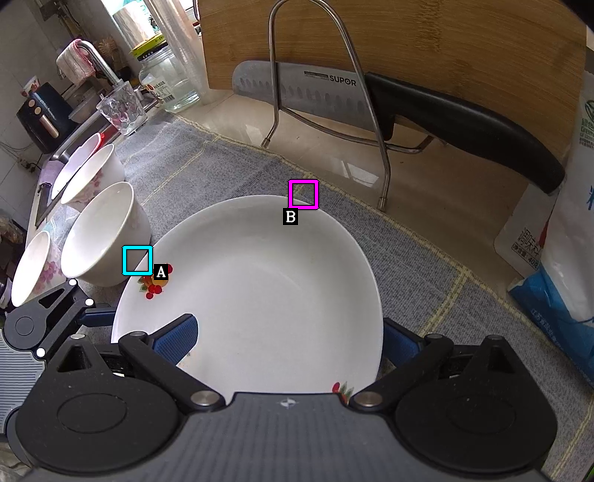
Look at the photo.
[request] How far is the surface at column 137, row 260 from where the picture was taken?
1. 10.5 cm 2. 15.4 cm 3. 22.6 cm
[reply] 3
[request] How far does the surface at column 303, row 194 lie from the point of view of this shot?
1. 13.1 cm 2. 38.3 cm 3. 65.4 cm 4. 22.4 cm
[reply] 4
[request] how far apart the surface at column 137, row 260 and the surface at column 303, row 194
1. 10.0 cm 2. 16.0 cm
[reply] 2
